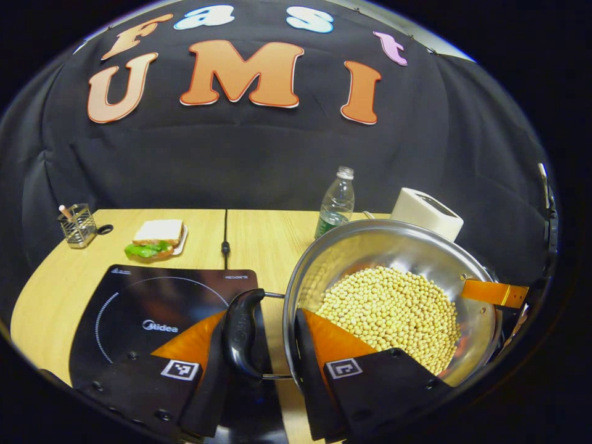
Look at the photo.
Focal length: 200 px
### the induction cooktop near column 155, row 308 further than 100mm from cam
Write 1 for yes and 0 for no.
1

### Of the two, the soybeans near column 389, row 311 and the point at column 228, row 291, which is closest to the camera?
The soybeans near column 389, row 311.

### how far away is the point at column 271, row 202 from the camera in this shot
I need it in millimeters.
About 671mm.

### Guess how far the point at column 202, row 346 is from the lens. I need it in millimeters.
About 79mm.

